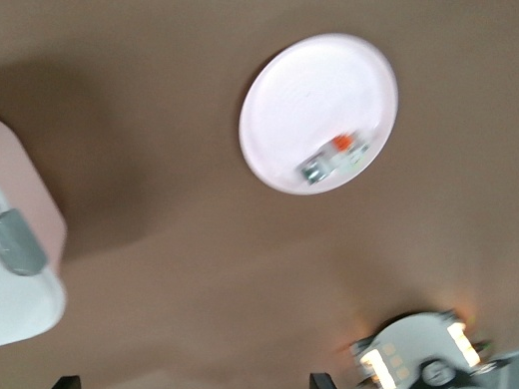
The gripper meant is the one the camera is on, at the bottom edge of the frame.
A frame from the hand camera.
sideways move to the grey latch at (x=7, y=231) ... 0.175 m left
Up/down (gripper camera) from the tool axis to the grey latch at (x=7, y=231) ... Up
forward distance from the gripper tips along the gripper's axis to the grey latch at (x=7, y=231) ... 0.181 m
